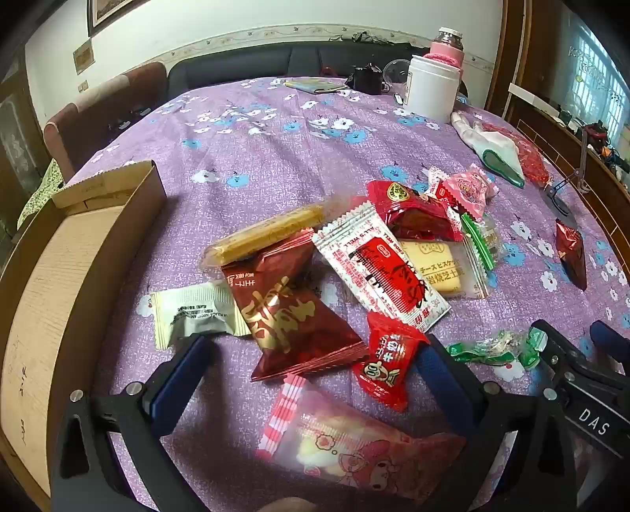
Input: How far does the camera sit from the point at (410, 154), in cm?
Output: 21.7 centimetres
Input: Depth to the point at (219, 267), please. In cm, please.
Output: 11.0 centimetres
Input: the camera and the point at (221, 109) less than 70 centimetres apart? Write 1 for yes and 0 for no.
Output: 1
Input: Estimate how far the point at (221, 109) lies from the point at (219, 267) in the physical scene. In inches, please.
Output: 14.1 inches
